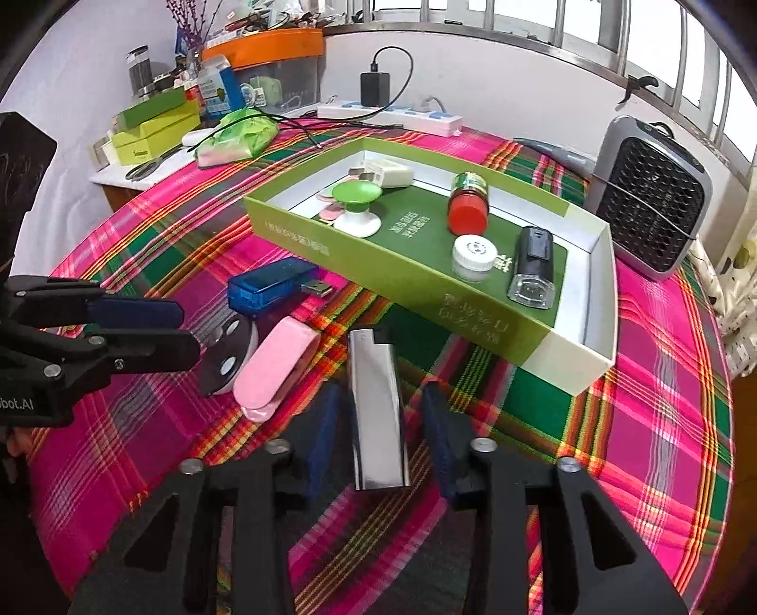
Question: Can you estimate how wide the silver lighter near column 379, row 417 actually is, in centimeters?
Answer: About 2.0 cm, judging by the image.

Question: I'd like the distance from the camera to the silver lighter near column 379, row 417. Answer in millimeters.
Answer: That's 112 mm.

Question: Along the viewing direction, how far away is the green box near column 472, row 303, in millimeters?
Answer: 125 mm from the camera.

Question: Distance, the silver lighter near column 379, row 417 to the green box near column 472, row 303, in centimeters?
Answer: Just about 6.4 cm.

